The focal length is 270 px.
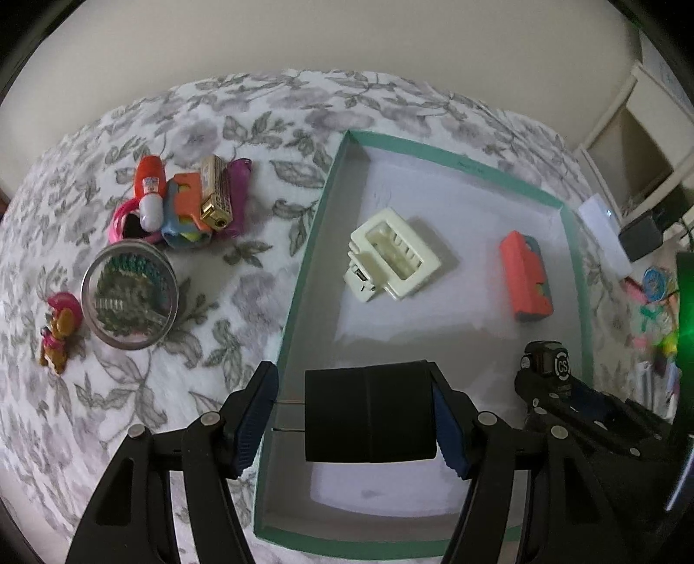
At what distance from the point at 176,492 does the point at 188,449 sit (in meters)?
0.127

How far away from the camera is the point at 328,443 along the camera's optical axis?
0.089 metres

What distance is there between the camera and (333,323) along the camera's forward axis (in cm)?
16.1

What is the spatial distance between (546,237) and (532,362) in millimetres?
138

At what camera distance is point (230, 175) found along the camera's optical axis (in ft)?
0.618

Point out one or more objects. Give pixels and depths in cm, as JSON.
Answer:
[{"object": "black block", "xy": [369, 412], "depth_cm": 9.2}]

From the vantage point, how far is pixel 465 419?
0.072 metres

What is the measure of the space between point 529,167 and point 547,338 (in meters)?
0.212

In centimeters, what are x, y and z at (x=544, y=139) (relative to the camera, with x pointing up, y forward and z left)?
(24.9, 27.5, -31.3)

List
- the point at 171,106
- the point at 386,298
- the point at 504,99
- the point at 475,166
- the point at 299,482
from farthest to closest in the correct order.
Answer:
the point at 504,99 → the point at 171,106 → the point at 475,166 → the point at 386,298 → the point at 299,482

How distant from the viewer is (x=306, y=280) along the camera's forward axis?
168mm

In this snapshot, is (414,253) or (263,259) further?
(263,259)

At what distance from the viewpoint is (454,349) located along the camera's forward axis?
0.160 metres

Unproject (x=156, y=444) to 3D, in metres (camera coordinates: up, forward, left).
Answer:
(-0.047, 0.060, 0.061)

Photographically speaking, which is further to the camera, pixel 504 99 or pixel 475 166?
pixel 504 99

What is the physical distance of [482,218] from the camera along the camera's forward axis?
0.197 meters

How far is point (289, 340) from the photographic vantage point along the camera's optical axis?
0.148m

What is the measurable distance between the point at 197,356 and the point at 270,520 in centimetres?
11.6
